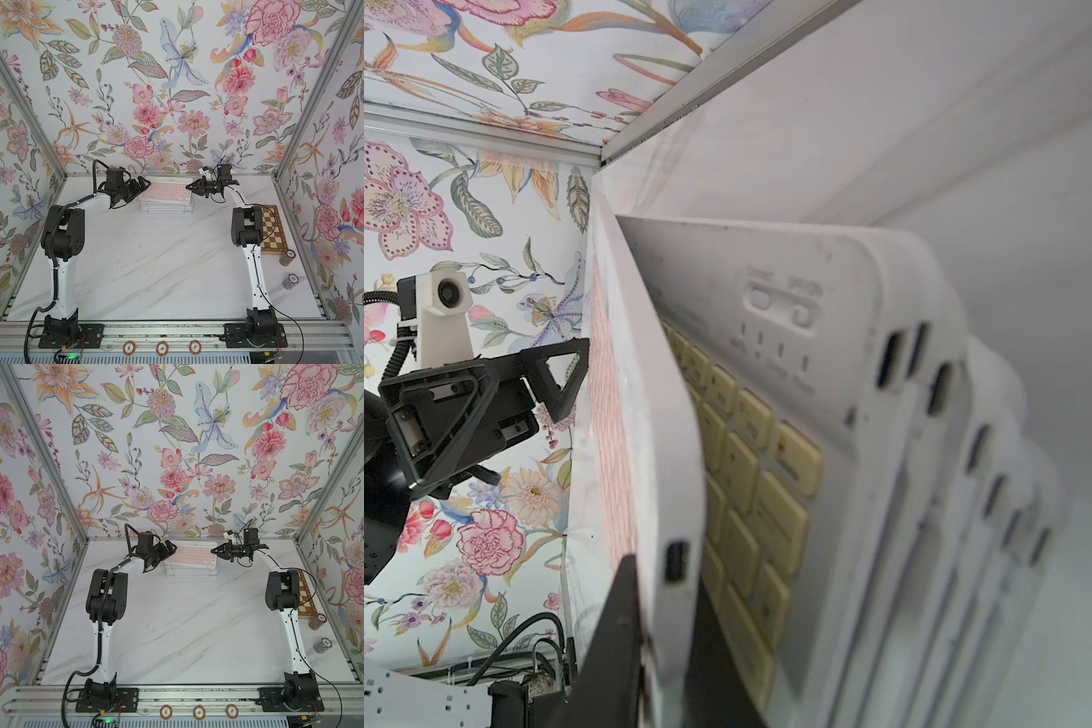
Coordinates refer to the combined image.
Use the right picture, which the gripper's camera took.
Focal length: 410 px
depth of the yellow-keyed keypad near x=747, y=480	0.100 meters
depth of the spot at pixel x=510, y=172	0.617 meters
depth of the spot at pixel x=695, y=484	0.064 meters
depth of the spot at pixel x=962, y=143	0.111 meters
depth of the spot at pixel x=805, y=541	0.085 meters
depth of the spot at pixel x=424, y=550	0.735 meters
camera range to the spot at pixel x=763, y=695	0.094 meters
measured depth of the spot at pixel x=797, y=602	0.088 meters
